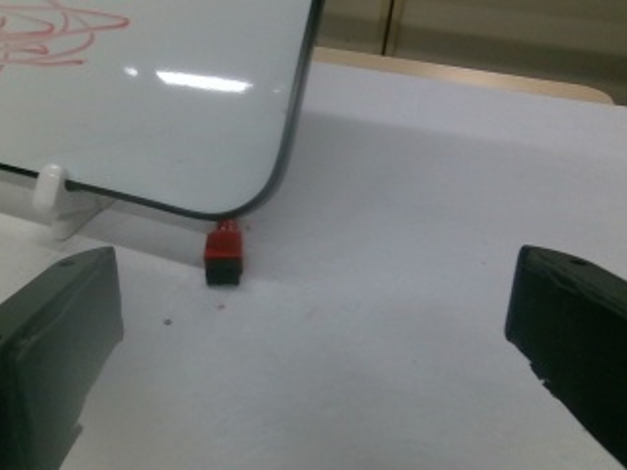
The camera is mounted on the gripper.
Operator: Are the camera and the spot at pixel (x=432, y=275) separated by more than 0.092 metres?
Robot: Yep
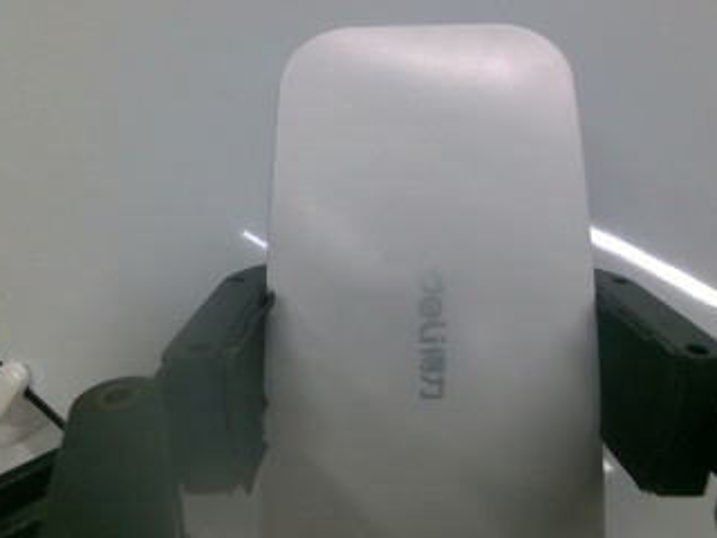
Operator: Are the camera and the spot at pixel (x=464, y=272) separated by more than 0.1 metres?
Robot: Nope
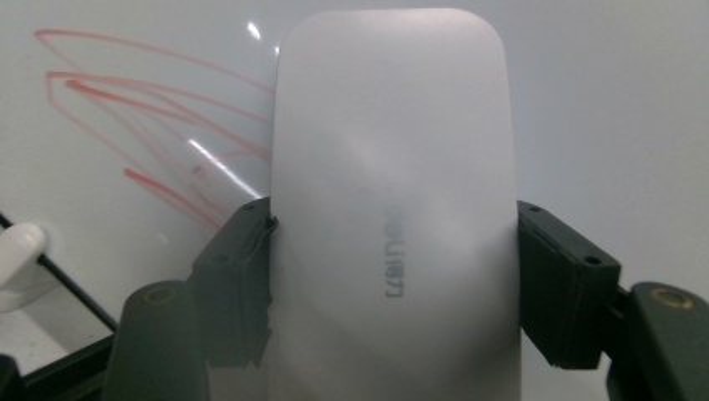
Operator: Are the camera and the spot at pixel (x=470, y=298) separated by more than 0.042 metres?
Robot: Yep
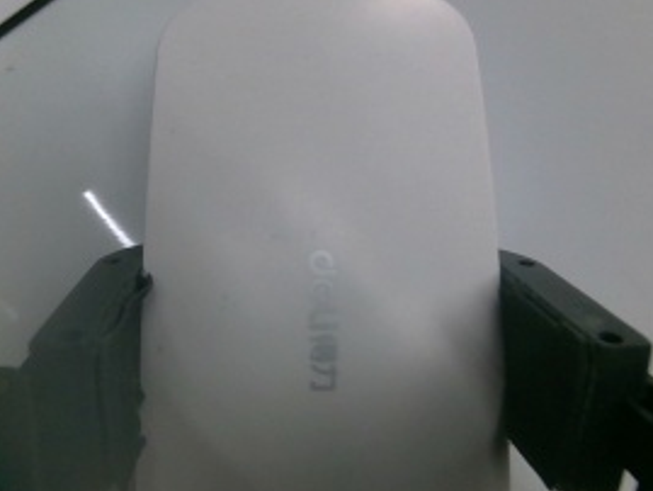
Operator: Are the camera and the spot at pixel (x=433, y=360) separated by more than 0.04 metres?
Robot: Yep
